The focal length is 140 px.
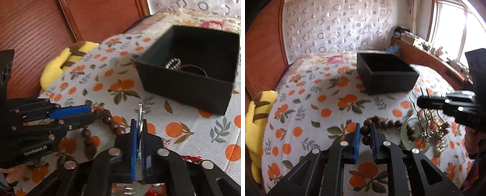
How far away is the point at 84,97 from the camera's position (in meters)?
0.27

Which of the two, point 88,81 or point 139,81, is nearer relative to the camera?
point 139,81

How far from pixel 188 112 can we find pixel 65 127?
0.507 feet

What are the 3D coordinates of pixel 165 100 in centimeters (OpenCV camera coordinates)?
(6.4, 0.4, 19.5)

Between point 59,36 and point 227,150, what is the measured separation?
954mm

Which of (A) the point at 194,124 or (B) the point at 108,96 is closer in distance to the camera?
(A) the point at 194,124

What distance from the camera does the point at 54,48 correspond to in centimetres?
79.1

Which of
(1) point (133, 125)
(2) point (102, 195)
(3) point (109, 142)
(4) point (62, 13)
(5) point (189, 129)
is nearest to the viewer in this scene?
(2) point (102, 195)

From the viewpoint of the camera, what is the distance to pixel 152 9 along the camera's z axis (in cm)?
196.3

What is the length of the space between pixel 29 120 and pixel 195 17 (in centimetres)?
131.3

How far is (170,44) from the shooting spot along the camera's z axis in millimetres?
229

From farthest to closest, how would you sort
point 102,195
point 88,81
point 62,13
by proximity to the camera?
point 62,13 → point 88,81 → point 102,195

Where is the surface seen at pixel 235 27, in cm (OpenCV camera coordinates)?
(84.4, -52.3, 69.5)

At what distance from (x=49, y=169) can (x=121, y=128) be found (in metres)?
0.14

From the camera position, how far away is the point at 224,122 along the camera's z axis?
136 mm

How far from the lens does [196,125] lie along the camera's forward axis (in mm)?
152

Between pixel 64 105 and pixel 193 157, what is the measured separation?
0.804 ft

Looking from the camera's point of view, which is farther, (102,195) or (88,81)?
(88,81)

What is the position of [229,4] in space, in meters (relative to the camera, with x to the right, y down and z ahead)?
(1.363, -1.195, 1.102)

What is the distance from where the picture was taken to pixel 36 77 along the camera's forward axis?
76.7cm

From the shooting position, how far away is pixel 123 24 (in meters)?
1.09

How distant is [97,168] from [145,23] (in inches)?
45.41

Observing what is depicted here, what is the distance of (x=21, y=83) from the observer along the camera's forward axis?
70.0 centimetres
